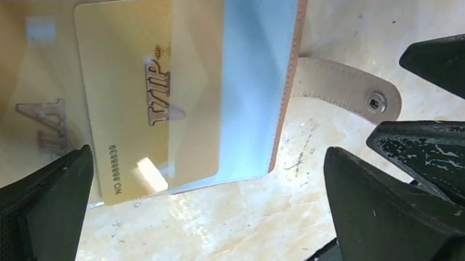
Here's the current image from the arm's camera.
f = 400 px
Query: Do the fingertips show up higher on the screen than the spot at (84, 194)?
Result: yes
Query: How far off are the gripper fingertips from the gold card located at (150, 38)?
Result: approximately 4.9 centimetres
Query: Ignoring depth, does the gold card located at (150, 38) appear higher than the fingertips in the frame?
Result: yes
